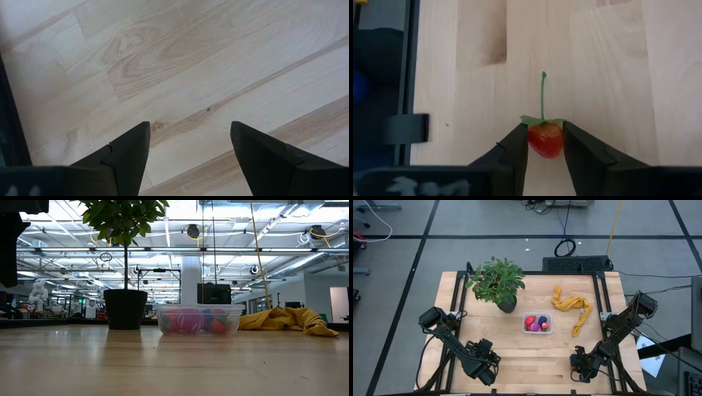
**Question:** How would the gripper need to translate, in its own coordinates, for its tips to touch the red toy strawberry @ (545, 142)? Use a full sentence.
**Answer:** In gripper coordinates, the offset from the fingertips to the red toy strawberry @ (545, 142) is 0.0 centimeters right, 0.6 centimeters down and 0.6 centimeters back.

